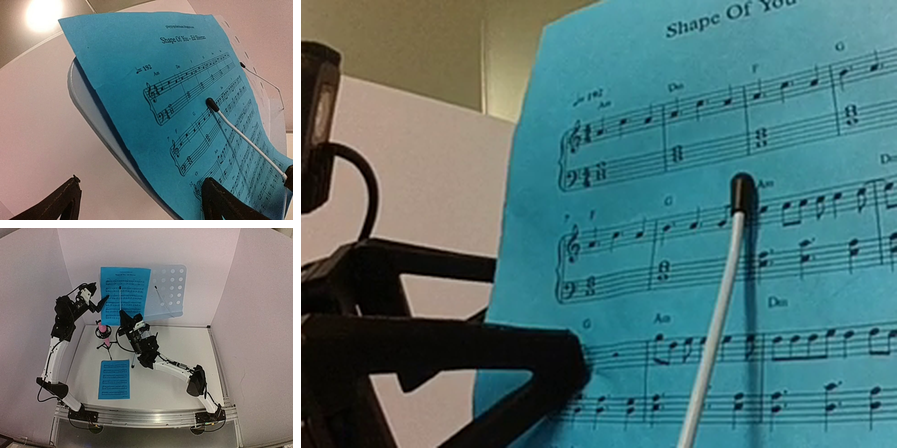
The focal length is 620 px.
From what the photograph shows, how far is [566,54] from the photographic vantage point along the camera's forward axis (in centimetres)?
23.0

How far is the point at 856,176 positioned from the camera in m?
0.14

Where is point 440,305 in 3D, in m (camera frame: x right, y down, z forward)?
(-0.149, 0.074, 0.558)

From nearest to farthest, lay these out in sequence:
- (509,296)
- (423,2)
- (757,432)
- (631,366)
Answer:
(757,432) → (631,366) → (509,296) → (423,2)

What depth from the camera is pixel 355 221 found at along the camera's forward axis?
556 millimetres

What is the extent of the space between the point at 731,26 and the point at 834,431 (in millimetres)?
127

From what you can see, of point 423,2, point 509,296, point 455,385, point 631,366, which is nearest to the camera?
point 631,366

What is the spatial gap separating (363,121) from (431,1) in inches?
30.05

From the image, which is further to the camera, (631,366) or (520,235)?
(520,235)

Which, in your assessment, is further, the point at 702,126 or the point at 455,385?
the point at 455,385

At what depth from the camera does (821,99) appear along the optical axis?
0.524 feet

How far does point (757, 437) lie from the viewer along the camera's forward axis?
0.448 ft

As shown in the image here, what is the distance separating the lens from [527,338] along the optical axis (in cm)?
16.7

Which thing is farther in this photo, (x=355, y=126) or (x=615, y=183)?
(x=355, y=126)

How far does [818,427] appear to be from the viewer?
128 mm

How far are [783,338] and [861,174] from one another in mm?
46

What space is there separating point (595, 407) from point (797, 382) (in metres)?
0.06

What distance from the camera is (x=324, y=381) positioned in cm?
14.3

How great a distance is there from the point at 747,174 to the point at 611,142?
0.05 m

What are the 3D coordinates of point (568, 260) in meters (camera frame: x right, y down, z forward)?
(-0.010, 0.012, 0.196)

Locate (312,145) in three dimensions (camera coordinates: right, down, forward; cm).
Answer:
(-9.1, -2.6, 18.1)

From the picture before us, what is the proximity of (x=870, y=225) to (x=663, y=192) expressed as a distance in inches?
2.53

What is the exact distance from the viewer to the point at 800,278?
145 mm
